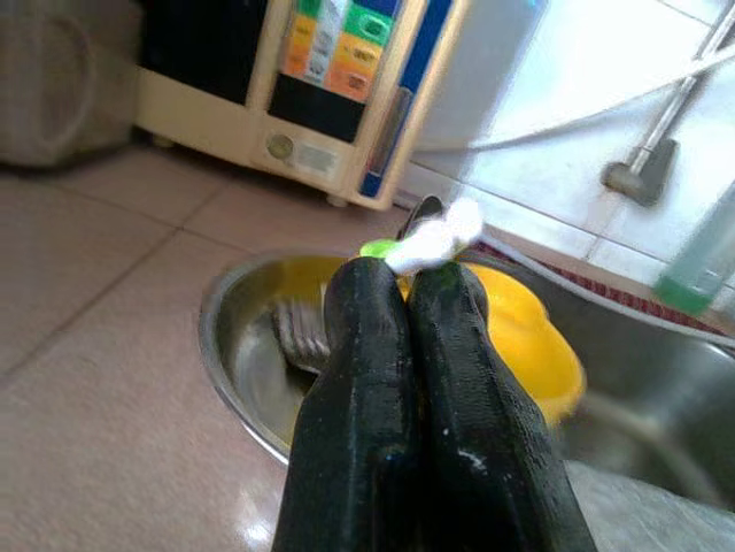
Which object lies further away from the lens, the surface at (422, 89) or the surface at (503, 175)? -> That's the surface at (503, 175).
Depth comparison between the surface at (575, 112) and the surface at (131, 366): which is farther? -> The surface at (575, 112) is the farther one.
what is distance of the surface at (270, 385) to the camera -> That's 0.216 m.
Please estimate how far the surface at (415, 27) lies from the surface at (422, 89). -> Close to 0.042 m.
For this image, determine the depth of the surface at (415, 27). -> Roughly 0.329 m.
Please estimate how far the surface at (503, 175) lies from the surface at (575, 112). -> Close to 0.101 m.
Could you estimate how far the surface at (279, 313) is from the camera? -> I'd say 0.246 m.
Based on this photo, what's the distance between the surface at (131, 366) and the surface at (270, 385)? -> They're about 0.060 m apart.
